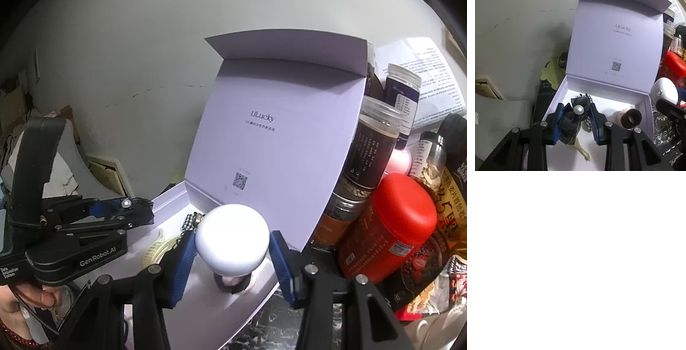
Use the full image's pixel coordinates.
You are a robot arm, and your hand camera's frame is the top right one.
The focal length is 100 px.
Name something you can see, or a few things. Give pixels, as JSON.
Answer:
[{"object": "dark marbled worktop", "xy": [663, 129]}]

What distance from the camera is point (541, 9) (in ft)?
0.721

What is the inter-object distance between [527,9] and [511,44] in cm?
16.3

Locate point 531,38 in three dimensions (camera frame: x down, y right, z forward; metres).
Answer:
(-0.174, -0.180, 0.292)

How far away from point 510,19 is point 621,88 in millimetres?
425

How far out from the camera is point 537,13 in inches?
8.96

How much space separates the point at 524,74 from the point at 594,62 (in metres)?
0.375

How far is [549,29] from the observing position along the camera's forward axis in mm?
279

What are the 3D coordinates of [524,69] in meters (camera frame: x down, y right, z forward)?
(-0.072, -0.262, 0.397)

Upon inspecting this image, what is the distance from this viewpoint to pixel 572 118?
0.317ft

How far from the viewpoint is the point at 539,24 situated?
0.850 ft

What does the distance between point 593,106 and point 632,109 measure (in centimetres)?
12.5

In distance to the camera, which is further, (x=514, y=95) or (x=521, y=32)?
(x=514, y=95)

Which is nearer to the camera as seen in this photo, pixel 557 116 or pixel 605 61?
pixel 557 116

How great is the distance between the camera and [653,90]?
10.7cm

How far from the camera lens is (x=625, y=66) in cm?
19.5

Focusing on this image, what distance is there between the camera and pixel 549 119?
0.086 m

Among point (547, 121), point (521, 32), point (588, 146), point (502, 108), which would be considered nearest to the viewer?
point (547, 121)
